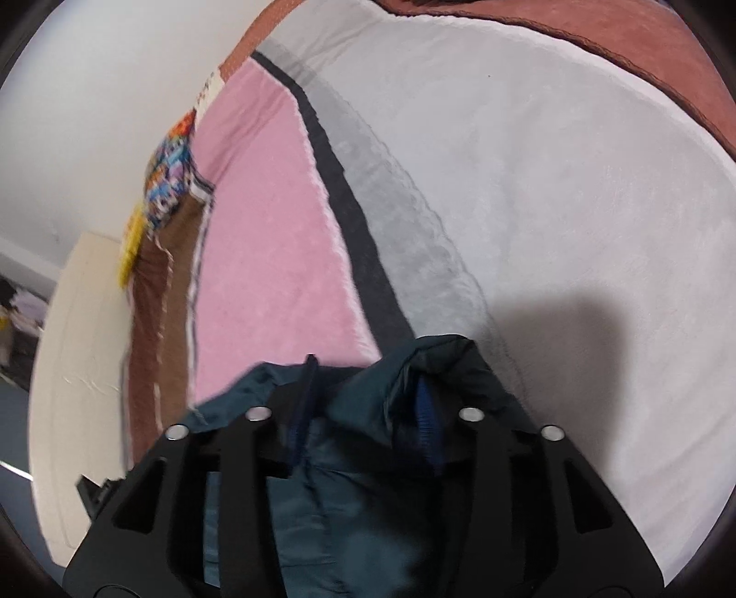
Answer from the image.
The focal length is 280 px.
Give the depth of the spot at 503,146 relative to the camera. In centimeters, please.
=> roughly 18.5 centimetres
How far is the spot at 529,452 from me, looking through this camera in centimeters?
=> roughly 6.0 centimetres
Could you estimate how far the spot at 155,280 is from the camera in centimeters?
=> roughly 85.7 centimetres
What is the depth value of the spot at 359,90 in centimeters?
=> roughly 35.5 centimetres
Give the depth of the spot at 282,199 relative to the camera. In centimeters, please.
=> roughly 37.6 centimetres
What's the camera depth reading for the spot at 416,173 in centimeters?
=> roughly 23.3 centimetres
